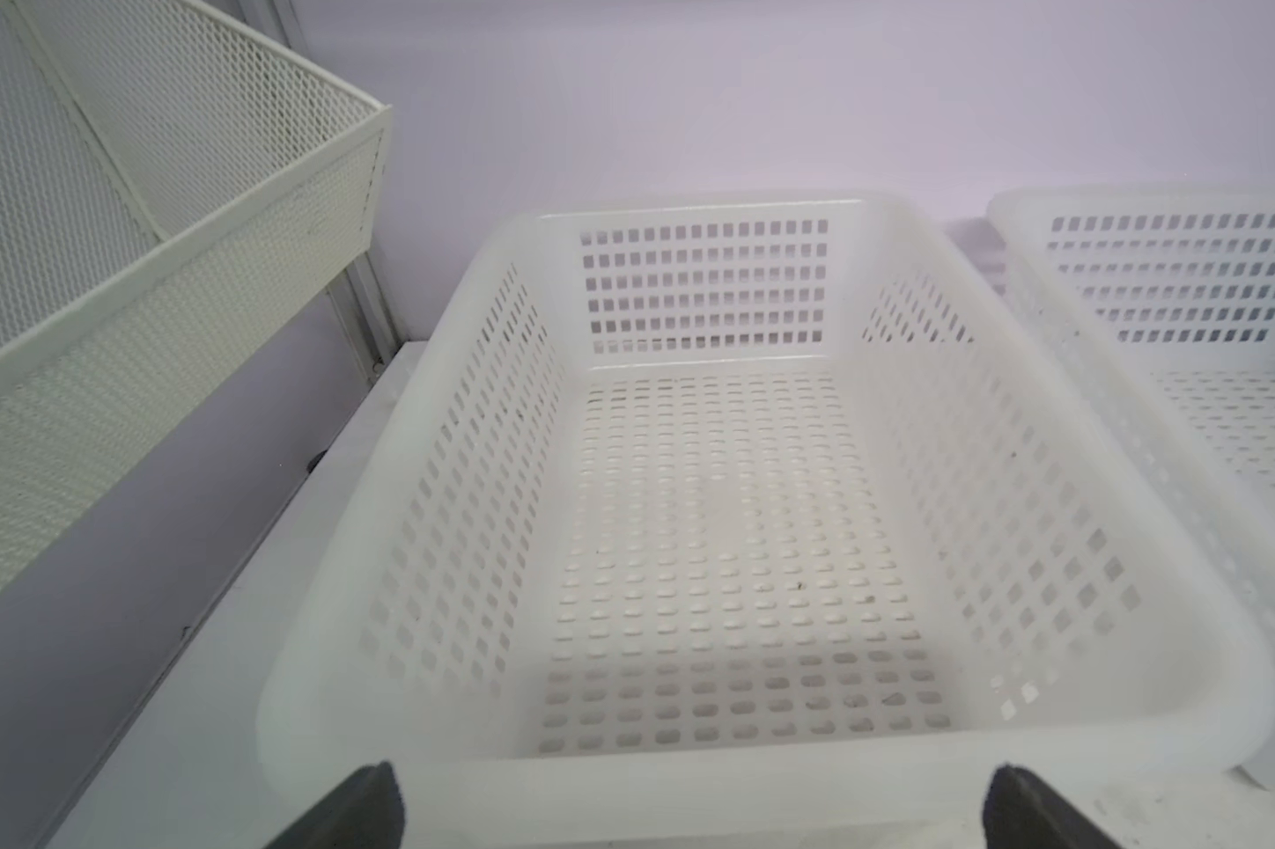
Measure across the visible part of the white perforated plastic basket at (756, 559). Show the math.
Actual span ≈ 26.0 cm
Edges: (334, 539), (1151, 492)
Span in pixels = √((1151 − 334)² + (539 − 492)²) = 818 px
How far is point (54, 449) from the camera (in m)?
0.14
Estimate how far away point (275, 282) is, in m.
0.21
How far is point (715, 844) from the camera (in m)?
0.22
